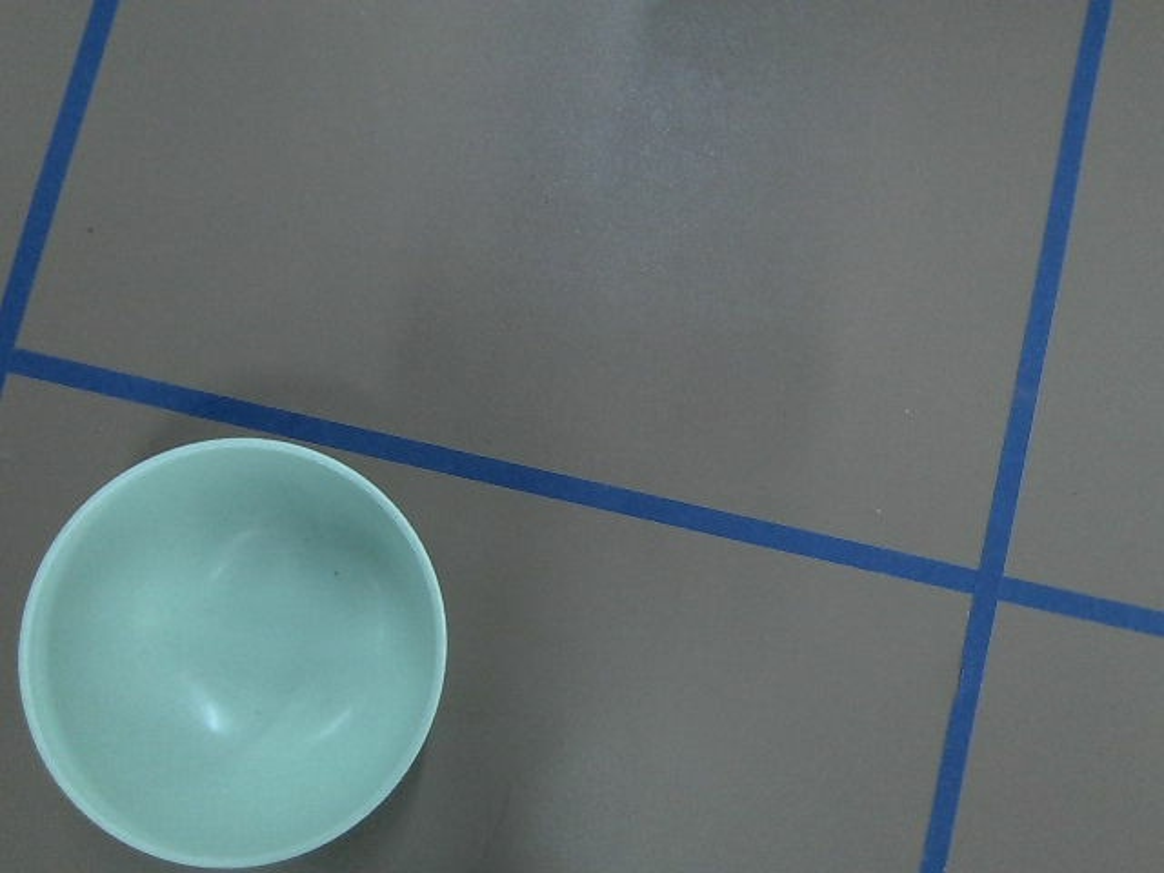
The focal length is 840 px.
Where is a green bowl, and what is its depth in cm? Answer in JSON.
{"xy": [231, 632], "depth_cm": 31.1}
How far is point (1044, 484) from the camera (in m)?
0.338
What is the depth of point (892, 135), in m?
0.345
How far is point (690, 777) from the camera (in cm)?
32.6
